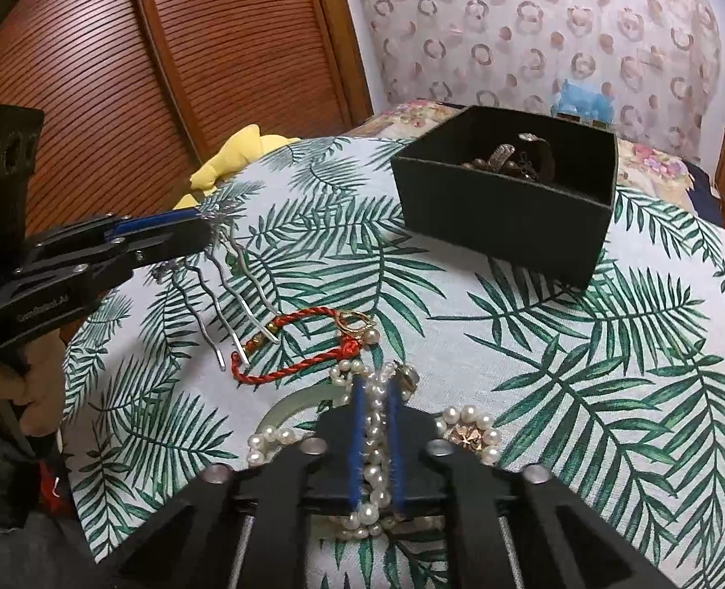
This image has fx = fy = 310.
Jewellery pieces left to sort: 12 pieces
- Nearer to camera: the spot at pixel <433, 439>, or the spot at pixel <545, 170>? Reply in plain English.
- For the spot at pixel <433, 439> versus the spot at pixel <545, 170>, closer to the camera is the spot at pixel <433, 439>.
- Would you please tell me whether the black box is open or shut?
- The black box is open at the top.
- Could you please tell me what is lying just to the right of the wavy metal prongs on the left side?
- A red braided bracelet
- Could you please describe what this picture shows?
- Gripper jaws and a tool with wavy metal prongs are seen over a leaf-patterned cloth with jewellery on it, with a black box and a yellow object farther back.
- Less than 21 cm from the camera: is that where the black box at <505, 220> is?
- Yes.
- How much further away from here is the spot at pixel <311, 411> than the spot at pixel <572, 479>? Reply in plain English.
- Depth-wise, the spot at pixel <311, 411> exceeds the spot at pixel <572, 479> by 5.3 cm.
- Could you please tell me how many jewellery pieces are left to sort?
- 12 pieces
